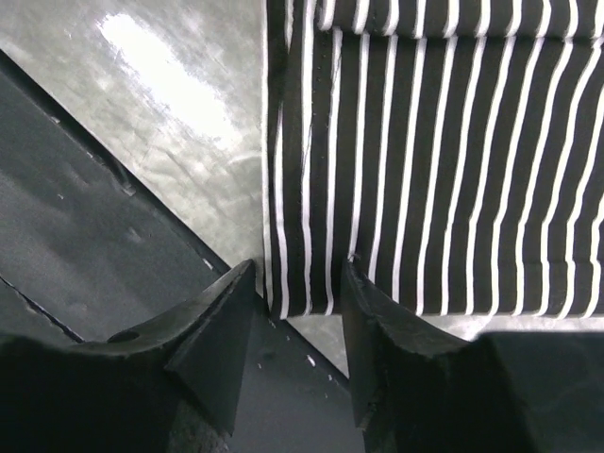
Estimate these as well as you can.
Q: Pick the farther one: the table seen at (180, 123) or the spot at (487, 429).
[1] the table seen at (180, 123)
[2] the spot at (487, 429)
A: 1
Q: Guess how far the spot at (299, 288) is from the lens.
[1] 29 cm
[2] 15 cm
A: 2
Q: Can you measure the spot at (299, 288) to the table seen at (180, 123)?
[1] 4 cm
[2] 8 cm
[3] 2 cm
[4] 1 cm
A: 2
